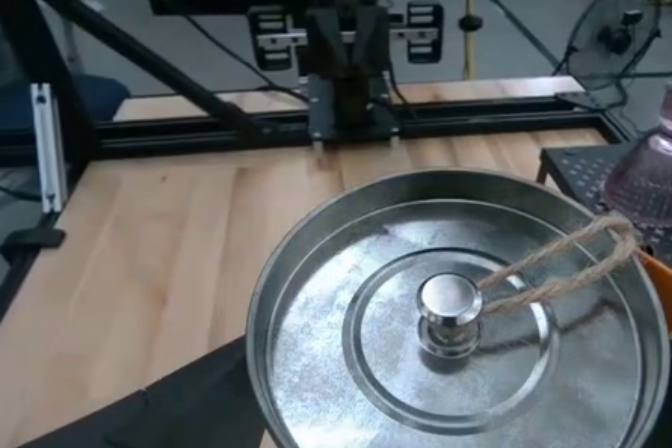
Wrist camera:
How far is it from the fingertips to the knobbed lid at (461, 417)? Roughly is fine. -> 2 cm
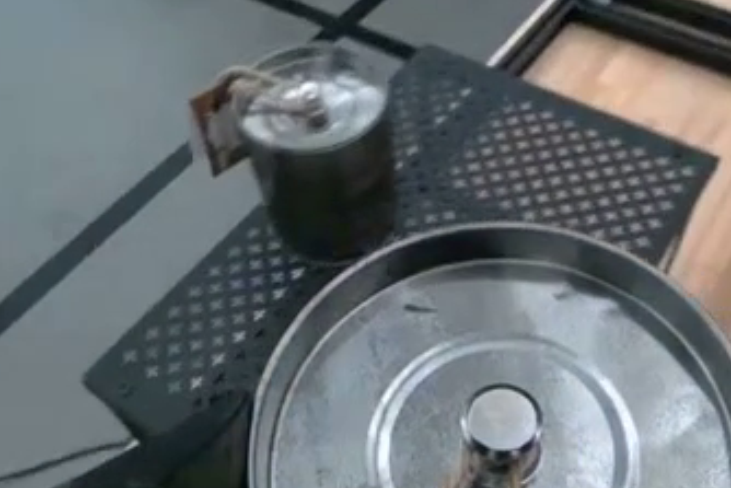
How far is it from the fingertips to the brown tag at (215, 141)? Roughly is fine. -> 30 cm
